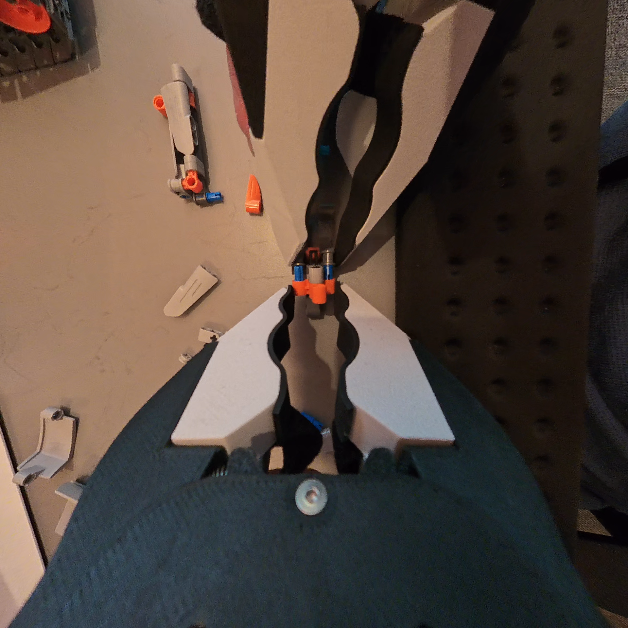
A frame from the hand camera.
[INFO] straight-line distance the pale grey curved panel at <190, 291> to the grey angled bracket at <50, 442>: 152 mm
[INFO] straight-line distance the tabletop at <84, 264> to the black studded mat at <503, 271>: 254 mm
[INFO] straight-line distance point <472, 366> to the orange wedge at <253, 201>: 155 mm
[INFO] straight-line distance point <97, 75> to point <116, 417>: 221 mm
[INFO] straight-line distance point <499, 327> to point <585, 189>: 79 mm
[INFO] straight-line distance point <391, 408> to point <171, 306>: 149 mm
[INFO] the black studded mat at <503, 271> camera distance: 137 mm
